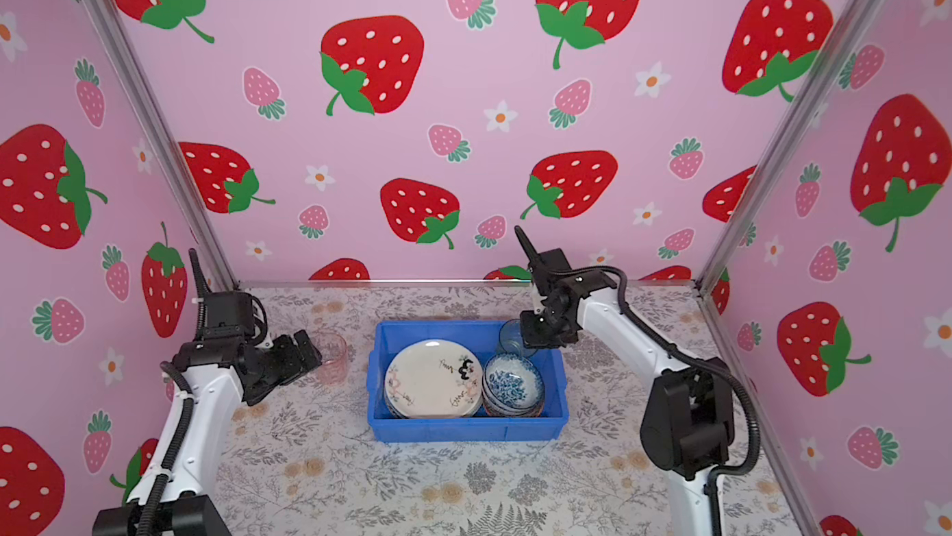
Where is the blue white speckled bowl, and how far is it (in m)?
(511, 385), 0.957 m
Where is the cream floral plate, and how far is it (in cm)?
(426, 379), 102.2 cm
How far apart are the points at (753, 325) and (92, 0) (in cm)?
135.7
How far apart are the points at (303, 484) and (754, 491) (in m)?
0.82
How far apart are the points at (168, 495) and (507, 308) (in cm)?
88.1
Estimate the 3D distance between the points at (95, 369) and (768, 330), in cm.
126.7
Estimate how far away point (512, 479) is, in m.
0.92
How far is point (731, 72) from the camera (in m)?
0.89
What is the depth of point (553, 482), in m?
0.92
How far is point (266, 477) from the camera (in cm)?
93.1
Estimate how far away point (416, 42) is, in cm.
85.3
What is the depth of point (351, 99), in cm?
92.3
